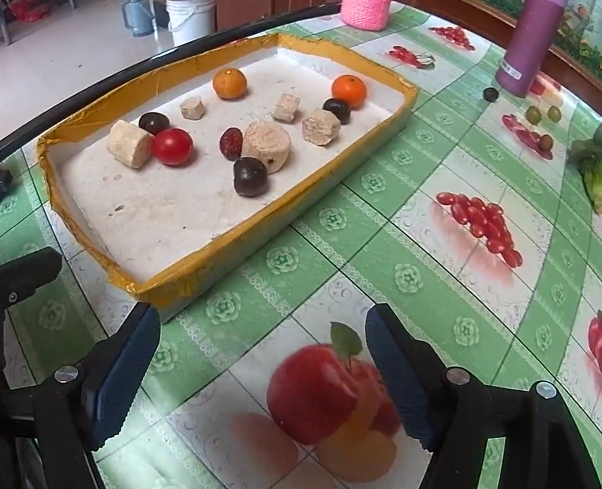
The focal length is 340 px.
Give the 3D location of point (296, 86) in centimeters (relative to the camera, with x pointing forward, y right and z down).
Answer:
(32.1, -0.2, -16.3)

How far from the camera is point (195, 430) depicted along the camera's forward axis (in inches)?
6.07

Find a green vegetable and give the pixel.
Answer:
(600, 176)

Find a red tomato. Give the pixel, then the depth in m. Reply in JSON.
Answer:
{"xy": [172, 146], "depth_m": 0.229}

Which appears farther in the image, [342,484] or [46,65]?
[46,65]

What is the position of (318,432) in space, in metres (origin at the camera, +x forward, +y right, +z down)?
(0.163, 0.012, 0.103)

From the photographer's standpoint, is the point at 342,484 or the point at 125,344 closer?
the point at 125,344

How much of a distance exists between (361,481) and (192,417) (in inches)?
3.94

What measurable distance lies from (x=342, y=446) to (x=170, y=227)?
0.176 metres

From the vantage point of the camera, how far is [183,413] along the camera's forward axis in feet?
0.519

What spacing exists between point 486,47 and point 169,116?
0.558 metres

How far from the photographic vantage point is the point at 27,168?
0.228m

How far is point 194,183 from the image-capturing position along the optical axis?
0.785ft

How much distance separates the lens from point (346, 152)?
0.687 ft

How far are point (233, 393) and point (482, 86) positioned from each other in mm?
491

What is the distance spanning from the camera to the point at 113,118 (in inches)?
9.80

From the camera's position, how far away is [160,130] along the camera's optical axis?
24.7cm

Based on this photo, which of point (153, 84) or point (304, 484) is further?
point (153, 84)

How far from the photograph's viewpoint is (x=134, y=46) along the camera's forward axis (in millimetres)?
1753
